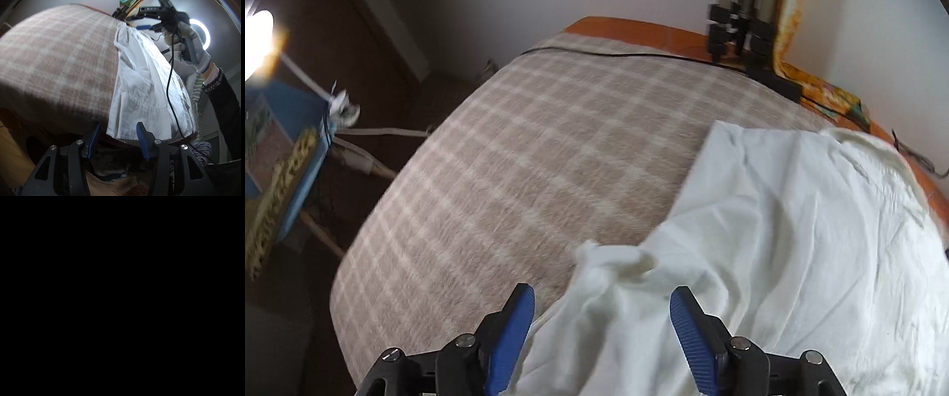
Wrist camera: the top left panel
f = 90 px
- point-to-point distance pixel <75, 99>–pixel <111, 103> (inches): 1.8
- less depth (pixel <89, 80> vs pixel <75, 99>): pixel <75, 99>
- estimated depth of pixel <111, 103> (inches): 4.7
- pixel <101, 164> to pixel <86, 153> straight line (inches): 13.2
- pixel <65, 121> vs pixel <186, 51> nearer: pixel <65, 121>
